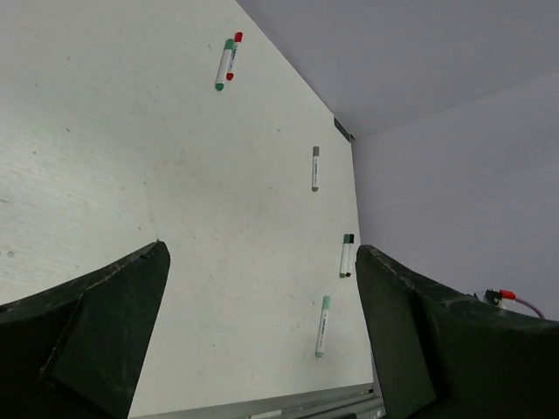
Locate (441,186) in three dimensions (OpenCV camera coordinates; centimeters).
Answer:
(44.8, -7.0, 90.7)

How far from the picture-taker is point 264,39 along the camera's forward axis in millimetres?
725

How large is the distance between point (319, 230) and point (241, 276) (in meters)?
0.28

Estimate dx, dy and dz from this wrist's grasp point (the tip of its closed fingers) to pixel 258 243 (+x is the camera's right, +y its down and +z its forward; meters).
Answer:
(-0.019, 0.032, 0.405)

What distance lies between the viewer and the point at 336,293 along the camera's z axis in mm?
745

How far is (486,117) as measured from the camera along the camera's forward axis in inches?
35.23

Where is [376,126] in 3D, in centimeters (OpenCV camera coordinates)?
(31.8, -26.5, 104.6)

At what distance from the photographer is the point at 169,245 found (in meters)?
0.41

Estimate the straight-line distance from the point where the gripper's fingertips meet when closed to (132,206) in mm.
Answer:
276

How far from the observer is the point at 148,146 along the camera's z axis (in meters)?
0.41

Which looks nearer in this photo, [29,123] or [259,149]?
[29,123]

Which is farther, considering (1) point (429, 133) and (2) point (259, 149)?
(1) point (429, 133)

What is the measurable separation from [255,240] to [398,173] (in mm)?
607

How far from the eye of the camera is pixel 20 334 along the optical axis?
0.07m

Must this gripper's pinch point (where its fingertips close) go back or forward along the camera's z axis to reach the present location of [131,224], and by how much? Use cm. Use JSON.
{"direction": "forward", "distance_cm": 22.4}

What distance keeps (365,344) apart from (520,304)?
0.34m

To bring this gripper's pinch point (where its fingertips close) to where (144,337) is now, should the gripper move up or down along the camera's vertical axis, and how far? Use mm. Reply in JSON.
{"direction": "down", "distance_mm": 29}

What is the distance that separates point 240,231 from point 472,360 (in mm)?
470

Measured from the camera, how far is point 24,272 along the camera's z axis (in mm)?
282

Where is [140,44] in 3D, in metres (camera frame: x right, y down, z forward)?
(-0.171, -0.217, 0.438)

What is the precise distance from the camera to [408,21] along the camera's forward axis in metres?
0.72

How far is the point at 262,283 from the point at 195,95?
303 millimetres

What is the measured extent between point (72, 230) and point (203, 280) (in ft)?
0.56

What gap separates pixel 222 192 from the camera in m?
0.51

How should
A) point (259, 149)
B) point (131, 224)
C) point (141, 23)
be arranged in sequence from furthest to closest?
point (259, 149)
point (141, 23)
point (131, 224)

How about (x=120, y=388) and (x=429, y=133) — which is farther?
(x=429, y=133)

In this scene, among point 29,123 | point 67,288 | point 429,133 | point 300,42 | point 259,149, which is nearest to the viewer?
point 67,288
